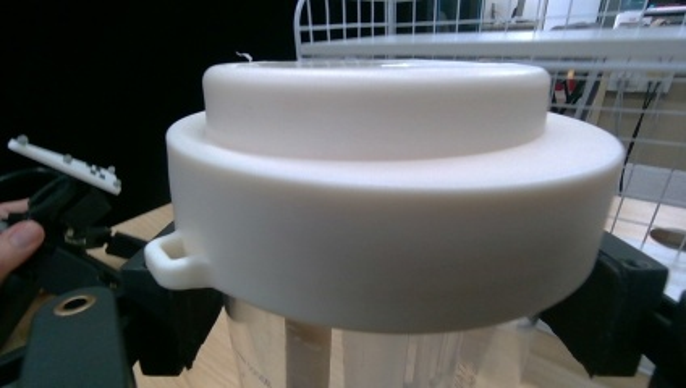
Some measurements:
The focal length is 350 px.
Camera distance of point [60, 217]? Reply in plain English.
Point [60, 217] sits 251 mm from the camera.
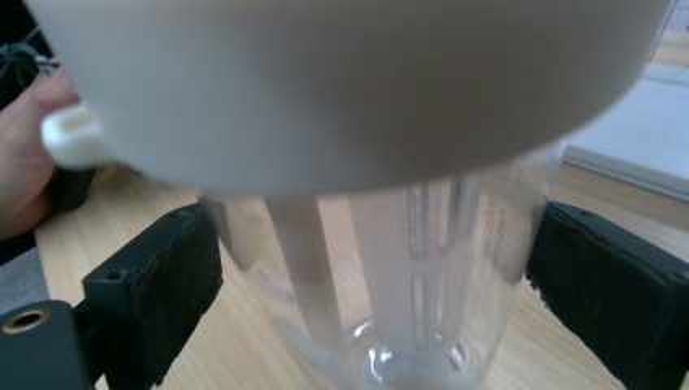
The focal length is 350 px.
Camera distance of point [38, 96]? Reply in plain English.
Point [38, 96] sits 225 mm from the camera.
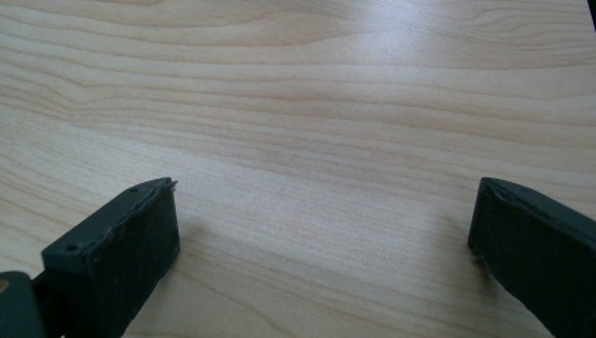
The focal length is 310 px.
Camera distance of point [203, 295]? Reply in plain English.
Point [203, 295] sits 97 mm from the camera.
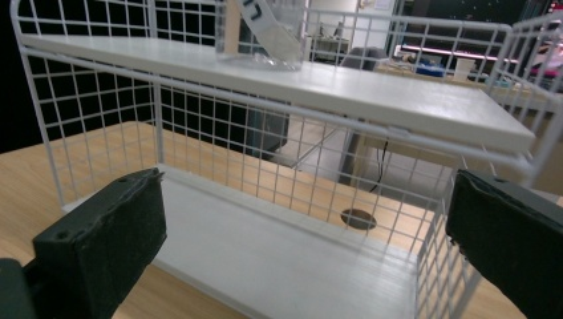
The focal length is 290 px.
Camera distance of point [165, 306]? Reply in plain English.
Point [165, 306] sits 254 mm from the camera.
